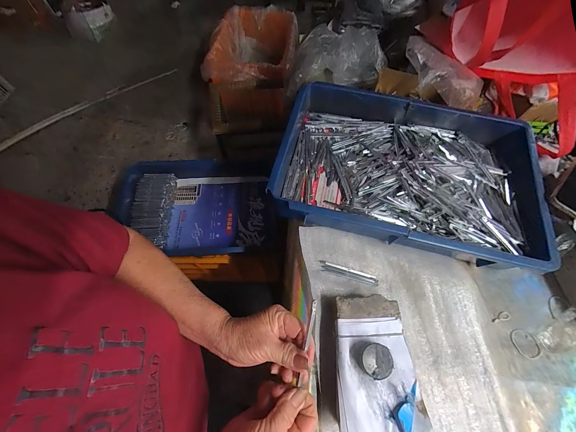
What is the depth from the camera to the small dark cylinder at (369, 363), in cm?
31.4
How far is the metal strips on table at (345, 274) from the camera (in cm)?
40.9
